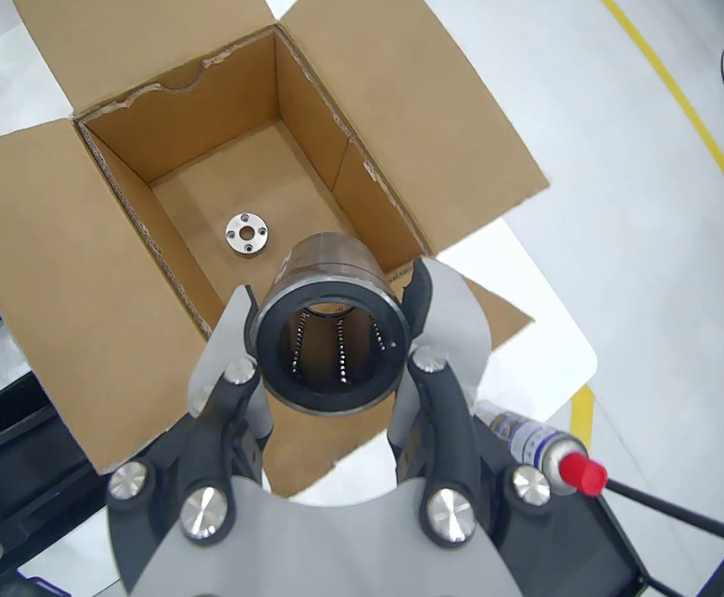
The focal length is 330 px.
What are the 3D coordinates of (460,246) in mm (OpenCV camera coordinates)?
(152, -81, 522)

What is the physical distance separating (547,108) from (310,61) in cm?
147.2

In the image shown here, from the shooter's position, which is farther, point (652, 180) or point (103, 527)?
point (652, 180)

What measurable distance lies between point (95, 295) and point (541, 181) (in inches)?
15.87

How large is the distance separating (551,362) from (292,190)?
0.488 m

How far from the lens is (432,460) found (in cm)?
7.1

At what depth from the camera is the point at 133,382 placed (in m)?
0.256

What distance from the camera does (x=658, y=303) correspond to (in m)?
1.363

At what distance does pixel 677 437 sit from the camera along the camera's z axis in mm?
1308

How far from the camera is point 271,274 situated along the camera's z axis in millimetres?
457

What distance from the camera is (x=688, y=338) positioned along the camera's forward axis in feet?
4.520

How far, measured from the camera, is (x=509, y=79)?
1.363 meters

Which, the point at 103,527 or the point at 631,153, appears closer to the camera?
the point at 103,527

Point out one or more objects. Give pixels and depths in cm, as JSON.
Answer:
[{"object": "spray can", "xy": [533, 443], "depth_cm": 37.0}, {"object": "linear bearing", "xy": [325, 263], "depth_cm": 10.7}]

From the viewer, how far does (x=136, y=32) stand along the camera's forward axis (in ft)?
0.928

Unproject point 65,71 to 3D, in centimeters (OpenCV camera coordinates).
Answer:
(-28.5, -21.8, 26.8)

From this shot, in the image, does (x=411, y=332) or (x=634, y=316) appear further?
(x=634, y=316)

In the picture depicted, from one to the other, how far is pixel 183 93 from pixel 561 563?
3.725 feet
